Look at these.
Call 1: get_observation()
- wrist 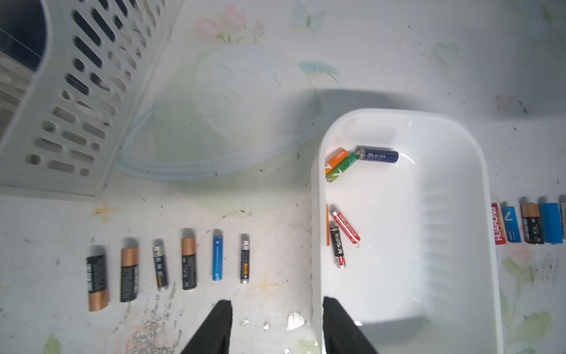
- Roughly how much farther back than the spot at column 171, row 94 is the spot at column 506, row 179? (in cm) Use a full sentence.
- Taking the spot at column 171, row 94 as the reference, the spot at column 506, row 179 is farther away by 3.8 centimetres.
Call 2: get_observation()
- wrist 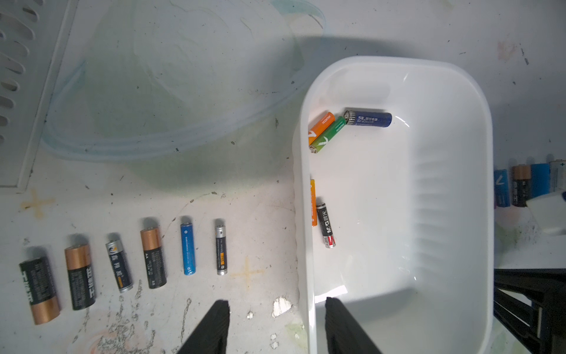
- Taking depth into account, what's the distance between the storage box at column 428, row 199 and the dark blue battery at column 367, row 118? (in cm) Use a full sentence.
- As the crow flies, the storage box at column 428, row 199 to the dark blue battery at column 367, row 118 is 10.9 centimetres.
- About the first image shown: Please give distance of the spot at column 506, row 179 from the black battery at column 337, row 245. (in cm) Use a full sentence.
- Taking depth into account, the spot at column 506, row 179 and the black battery at column 337, row 245 are 24.9 centimetres apart.
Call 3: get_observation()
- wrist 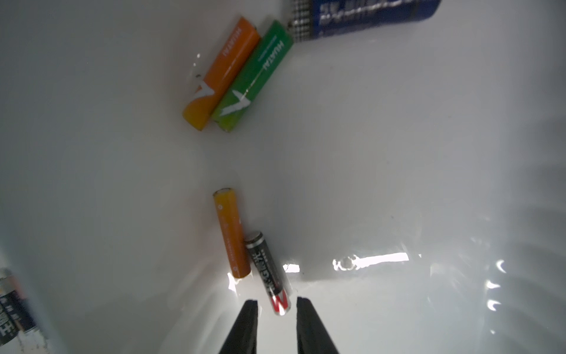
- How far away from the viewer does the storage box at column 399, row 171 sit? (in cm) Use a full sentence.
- The z-distance from the camera to the storage box at column 399, row 171 is 8.5 centimetres.
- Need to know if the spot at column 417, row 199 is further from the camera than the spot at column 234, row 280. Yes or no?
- no
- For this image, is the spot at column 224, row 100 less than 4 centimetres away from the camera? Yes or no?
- no
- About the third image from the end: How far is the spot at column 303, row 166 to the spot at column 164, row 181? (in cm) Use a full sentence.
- A straight line from the spot at column 303, row 166 to the spot at column 164, row 181 would be 15.4 centimetres long.
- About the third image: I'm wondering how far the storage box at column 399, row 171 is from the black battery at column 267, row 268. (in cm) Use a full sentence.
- As the crow flies, the black battery at column 267, row 268 to the storage box at column 399, row 171 is 7.5 centimetres.
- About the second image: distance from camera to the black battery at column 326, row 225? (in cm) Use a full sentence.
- The camera sees the black battery at column 326, row 225 at a depth of 19.5 centimetres.
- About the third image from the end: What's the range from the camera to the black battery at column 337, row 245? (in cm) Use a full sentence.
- From where the picture was taken, the black battery at column 337, row 245 is about 21.8 centimetres away.
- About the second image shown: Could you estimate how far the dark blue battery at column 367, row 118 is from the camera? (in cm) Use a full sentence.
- The camera is separated from the dark blue battery at column 367, row 118 by 19.8 centimetres.
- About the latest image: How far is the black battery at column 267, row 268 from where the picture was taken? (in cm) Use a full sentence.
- The camera sees the black battery at column 267, row 268 at a depth of 10.2 centimetres.
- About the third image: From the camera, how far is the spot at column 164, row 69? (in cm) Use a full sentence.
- The distance between the camera and the spot at column 164, row 69 comes out to 8.6 centimetres.
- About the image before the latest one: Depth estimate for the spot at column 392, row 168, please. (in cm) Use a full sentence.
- Along the camera's viewing axis, the spot at column 392, row 168 is 21.4 centimetres out.
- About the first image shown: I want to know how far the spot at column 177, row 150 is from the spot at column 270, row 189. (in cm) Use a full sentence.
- The distance from the spot at column 177, row 150 to the spot at column 270, row 189 is 11.0 centimetres.
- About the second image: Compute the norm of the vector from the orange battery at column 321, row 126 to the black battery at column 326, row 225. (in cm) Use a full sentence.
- Measured point to point, the orange battery at column 321, row 126 and the black battery at column 326, row 225 are 9.1 centimetres apart.
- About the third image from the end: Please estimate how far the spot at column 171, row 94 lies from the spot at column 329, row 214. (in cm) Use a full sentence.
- Measured in 3D, the distance from the spot at column 171, row 94 to the spot at column 329, row 214 is 21.9 centimetres.
